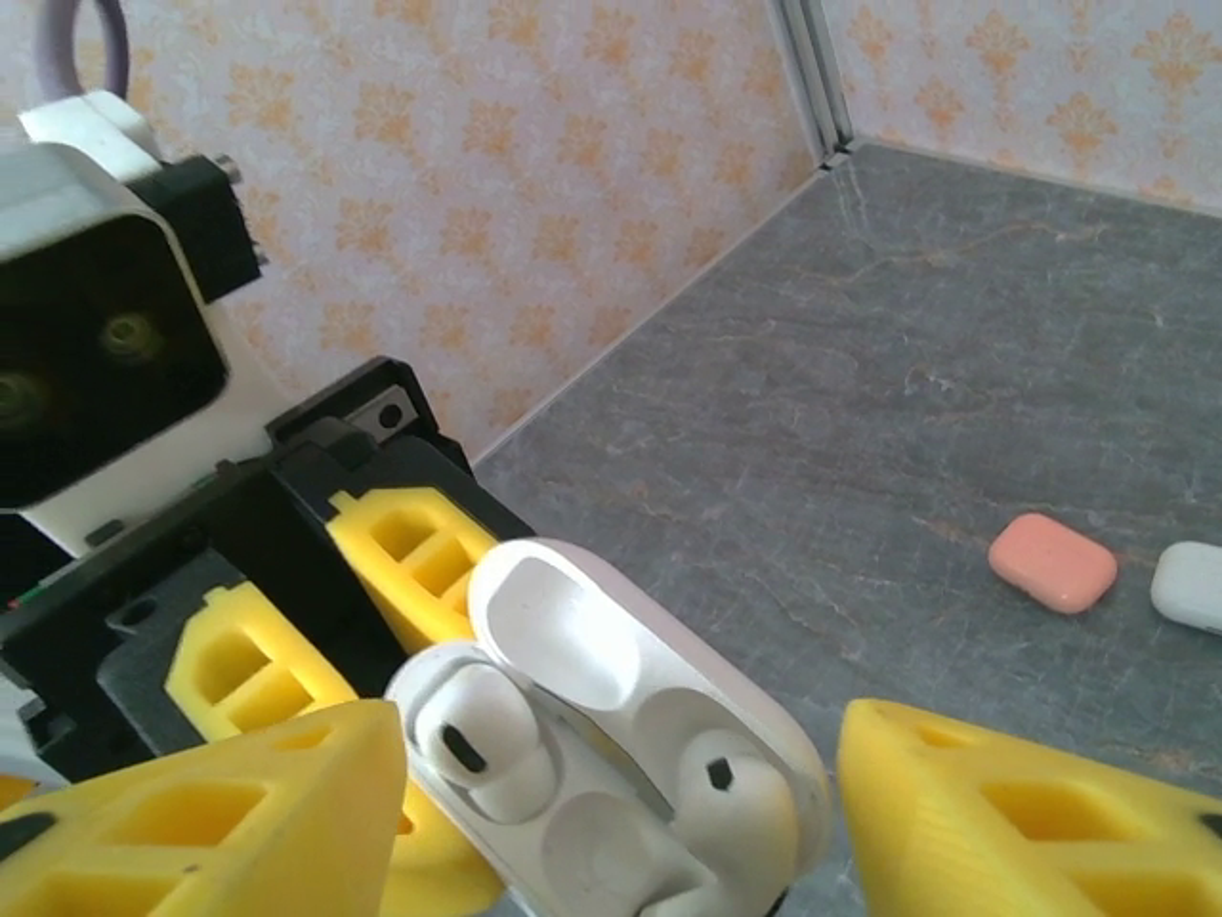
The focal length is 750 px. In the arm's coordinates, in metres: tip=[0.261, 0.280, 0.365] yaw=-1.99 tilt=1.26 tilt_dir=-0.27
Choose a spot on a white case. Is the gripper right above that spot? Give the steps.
White case: pixel (1192, 583)
Spot straight below the gripper: (649, 757)
Error right in the image ≈ 0.164 m
Error up in the image ≈ 0.173 m
Image right, in the arm's axes = (cos(yaw), sin(yaw)) = (cos(-1.99), sin(-1.99)) = (-0.407, -0.913)
Image up, in the arm's axes = (-sin(yaw), cos(yaw)) = (0.913, -0.407)
Move = error right × image right + error up × image up = 0.164 × (-0.407, -0.913) + 0.173 × (0.913, -0.407) = (0.091, -0.220) m
Goal = tip + move = (0.261, 0.280) + (0.091, -0.220) = (0.352, 0.060) m
Length of the move = √(0.091² + (-0.220)²) = 0.238 m
Lined up (within 0.02 m)? 0.238 ≥ 0.02, so no
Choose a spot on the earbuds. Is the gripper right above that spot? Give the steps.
Earbuds: pixel (474, 736)
Spot straight below the gripper: (649, 757)
Error right in the image ≈ -0.020 m
Error up in the image ≈ 0.002 m
Image right, in the arm's axes = (cos(yaw), sin(yaw)) = (cos(-1.99), sin(-1.99)) = (-0.407, -0.913)
Image up, in the arm's axes = (-sin(yaw), cos(yaw)) = (0.913, -0.407)
Move = error right × image right + error up × image up = -0.020 × (-0.407, -0.913) + 0.002 × (0.913, -0.407) = (0.010, 0.017) m
Goal = tip + move = (0.261, 0.280) + (0.010, 0.017) = (0.271, 0.297) m
Length of the move = √(0.010² + 0.017²) = 0.01972 m
Lined up (within 0.02 m)? 0.01972 < 0.02, so yes
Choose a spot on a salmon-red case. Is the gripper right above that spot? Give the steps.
Salmon-red case: pixel (1053, 562)
Spot straight below the gripper: (649, 757)
Error right in the image ≈ 0.110 m
Error up in the image ≈ 0.202 m
Image right, in the arm's axes = (cos(yaw), sin(yaw)) = (cos(-1.99), sin(-1.99)) = (-0.407, -0.913)
Image up, in the arm's axes = (-sin(yaw), cos(yaw)) = (0.913, -0.407)
Move = error right × image right + error up × image up = 0.110 × (-0.407, -0.913) + 0.202 × (0.913, -0.407) = (0.140, -0.183) m
Goal = tip + move = (0.261, 0.280) + (0.140, -0.183) = (0.401, 0.097) m
Length of the move = √(0.140² + (-0.183)²) = 0.230 m
Lined up (within 0.02 m)? 0.230 ≥ 0.02, so no
